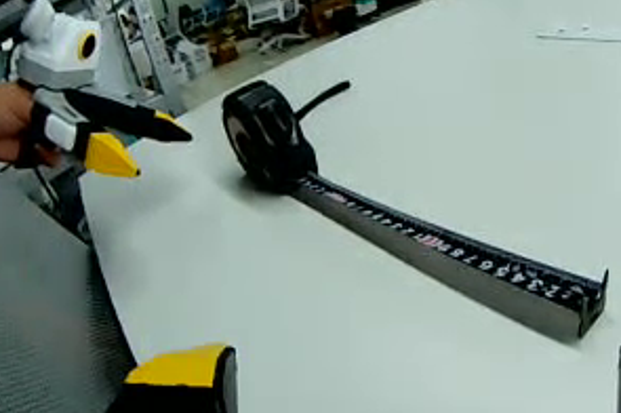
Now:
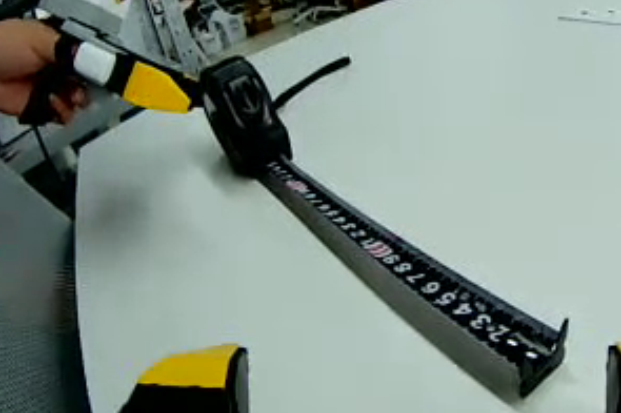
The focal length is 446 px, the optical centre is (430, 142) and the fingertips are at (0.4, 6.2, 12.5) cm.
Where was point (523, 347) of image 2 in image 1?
[576, 297]
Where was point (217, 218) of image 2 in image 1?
[249, 231]
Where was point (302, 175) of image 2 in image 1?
[335, 187]
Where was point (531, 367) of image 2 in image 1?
[586, 310]
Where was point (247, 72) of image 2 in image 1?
[274, 95]
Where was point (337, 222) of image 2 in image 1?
[385, 223]
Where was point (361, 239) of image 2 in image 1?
[411, 235]
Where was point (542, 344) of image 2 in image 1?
[589, 293]
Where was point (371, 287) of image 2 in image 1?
[427, 273]
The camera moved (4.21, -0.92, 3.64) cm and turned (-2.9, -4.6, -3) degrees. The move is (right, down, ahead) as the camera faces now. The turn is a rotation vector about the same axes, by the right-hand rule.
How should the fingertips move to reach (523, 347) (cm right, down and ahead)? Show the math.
Match in image 1: (576, 297)
Lens distortion: significant, but it mostly cancels in the depth
Without the rotation = (576, 297) rotated by (2.9, 4.6, 3) degrees = (606, 285)
Disparity in x = 606 − 523 = 83 px
Pixels from centre = 606 − 430 = 176 px
Depth = (focal length × move right − pixels from centre × move ahead) ÷ disparity = (446 × 4.21 − 176 × 3.64) ÷ 83 = (1877.66 − 640.64) ÷ 83 = 1237.02 ÷ 83 = 14.9 cm
Right of the camera ≈ 3.4 cm
Down from the camera ≈ 7.5 cm
Offset = (right, down, depth) − fingertips = (3.4, 7.5, 14.9) − (0.4, 6.2, 12.5) = (3.0, 1.3, 2.4) cm
Between the fingers? no
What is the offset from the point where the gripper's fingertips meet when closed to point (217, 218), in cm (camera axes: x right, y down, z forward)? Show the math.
Match in image 1: (249, 231)
Lens distortion: too large to triangulate
Depth by eye ≈ 28.5 cm
Right of the camera ≈ -15.0 cm
Down from the camera ≈ 5.3 cm
Offset = (right, down, depth) − fingertips = (-15.0, 5.3, 28.5) − (0.4, 6.2, 12.5) = (-15.4, -0.9, 16.0) cm
Between the fingers? no
